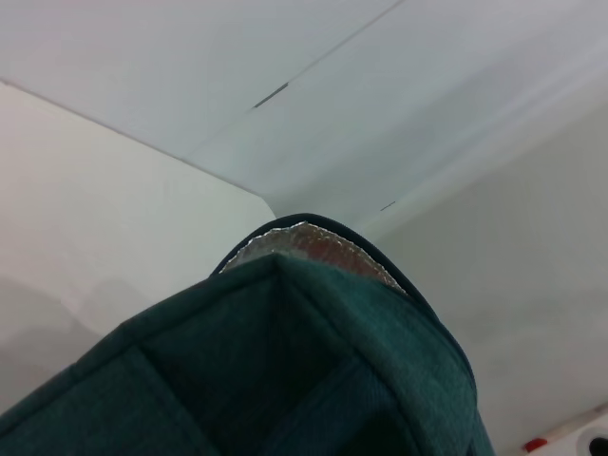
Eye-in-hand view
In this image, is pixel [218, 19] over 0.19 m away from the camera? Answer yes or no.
Yes
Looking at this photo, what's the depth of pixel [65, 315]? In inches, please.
12.6 in
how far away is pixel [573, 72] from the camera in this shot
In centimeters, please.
111.1 cm
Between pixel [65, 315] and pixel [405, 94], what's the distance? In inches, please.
23.2 in
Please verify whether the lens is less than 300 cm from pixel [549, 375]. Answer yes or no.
Yes
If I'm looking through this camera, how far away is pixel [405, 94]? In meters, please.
0.789 m
